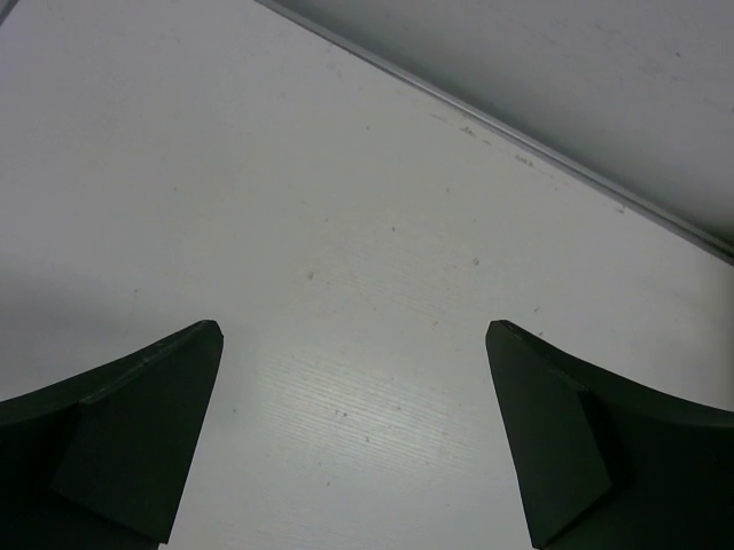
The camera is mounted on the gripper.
The depth of the bare white tabletop near 345,206 is 428 mm.
In terms of distance to the camera, between point 166,385 and point 333,453 the larger belongs to point 333,453.
The vector from point 512,337 to the bare white tabletop near 345,206 has a length of 321 mm.
The actual distance between point 333,453 and point 68,414 is close to 320 mm.
